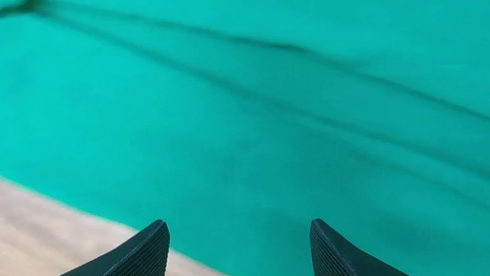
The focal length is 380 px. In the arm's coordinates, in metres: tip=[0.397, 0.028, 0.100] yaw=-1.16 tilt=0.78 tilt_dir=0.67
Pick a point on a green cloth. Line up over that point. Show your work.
Green cloth: pixel (406, 137)
Where the gripper would land: (275, 195)
Error right in the picture ≈ 0.073 m
Error up in the picture ≈ 0.034 m
Picture right, in the arm's axes = (cos(yaw), sin(yaw)) = (cos(-1.16), sin(-1.16)) = (0.399, -0.917)
Picture up, in the arm's axes = (-sin(yaw), cos(yaw)) = (0.917, 0.399)
Move = error right × picture right + error up × picture up = 0.073 × (0.399, -0.917) + 0.034 × (0.917, 0.399) = (0.060, -0.053) m
Target = tip + move = (0.397, 0.028) + (0.060, -0.053) = (0.457, -0.025) m
Length of the move = √(0.060² + (-0.053)²) = 0.080 m
Lined up to begin with (within 0.02 m)? 0.080 ≥ 0.02, so no
